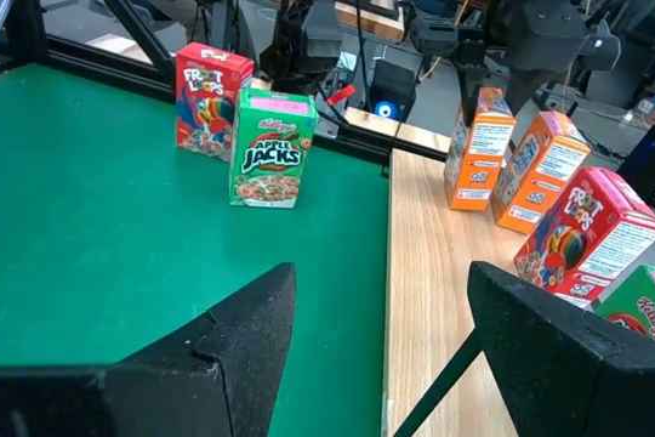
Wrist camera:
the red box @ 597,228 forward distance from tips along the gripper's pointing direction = 7.8in
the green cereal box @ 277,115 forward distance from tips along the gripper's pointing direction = 11.4in
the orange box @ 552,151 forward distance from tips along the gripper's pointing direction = 12.0in
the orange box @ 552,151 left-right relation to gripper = Right
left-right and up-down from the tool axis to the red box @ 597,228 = 7.3in to the right, 2.5in down
